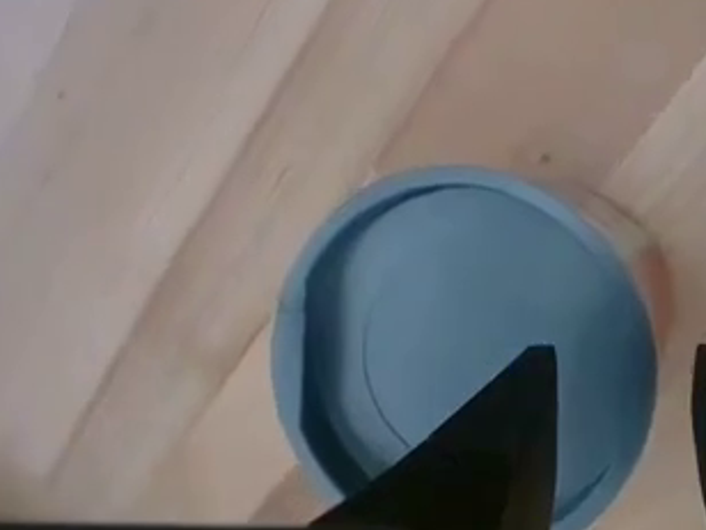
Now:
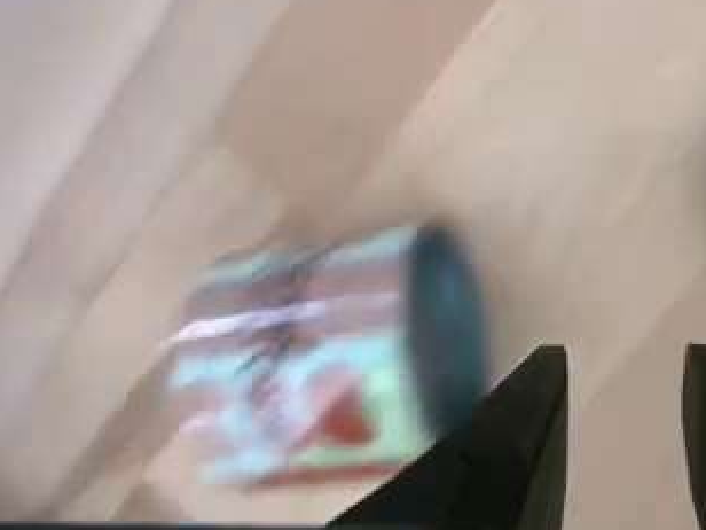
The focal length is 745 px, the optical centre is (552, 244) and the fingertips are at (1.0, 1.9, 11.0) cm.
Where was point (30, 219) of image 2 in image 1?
[159, 267]
